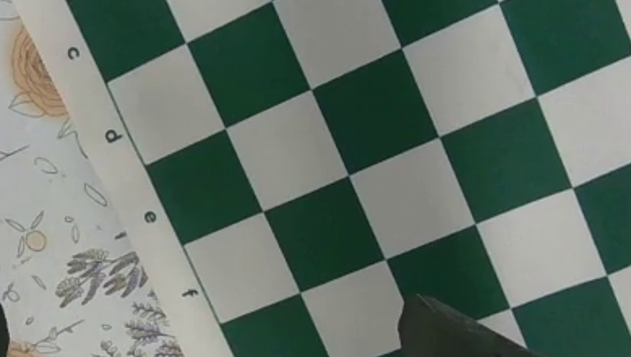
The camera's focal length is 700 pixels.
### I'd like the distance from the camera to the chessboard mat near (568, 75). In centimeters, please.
27.9 centimeters

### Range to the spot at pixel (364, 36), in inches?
10.9 inches

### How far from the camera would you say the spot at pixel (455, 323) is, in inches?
5.0 inches

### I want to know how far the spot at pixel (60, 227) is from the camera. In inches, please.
11.4 inches

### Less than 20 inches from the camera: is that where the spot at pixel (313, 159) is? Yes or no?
yes

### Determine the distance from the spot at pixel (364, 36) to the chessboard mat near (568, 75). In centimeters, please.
7.6 centimeters

